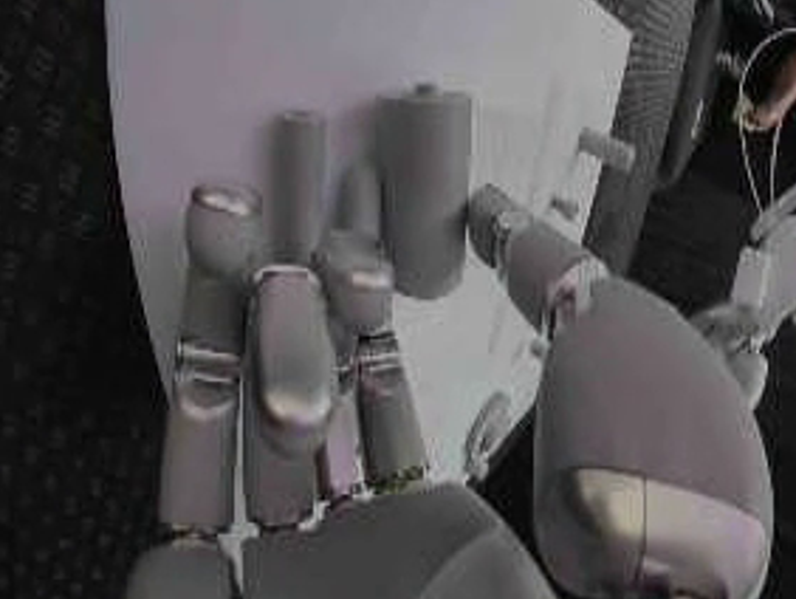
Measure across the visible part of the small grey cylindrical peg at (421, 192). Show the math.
Physical size ≈ 3.2 cm
Edges: (382, 192), (469, 192)
Size in the image = 469 - 382 = 87 px
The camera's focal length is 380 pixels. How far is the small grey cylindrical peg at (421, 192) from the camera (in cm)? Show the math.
Depth = focal length × physical size / size in the image = 380 × 3.2 / 87 = 14.0 cm
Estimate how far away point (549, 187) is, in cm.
26.9
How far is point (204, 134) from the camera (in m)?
0.094
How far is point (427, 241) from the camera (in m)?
0.142
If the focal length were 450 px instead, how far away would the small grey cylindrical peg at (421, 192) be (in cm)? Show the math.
Depth = focal length × physical size / size in the image = 450 × 3.2 / 87 = 16.6 cm
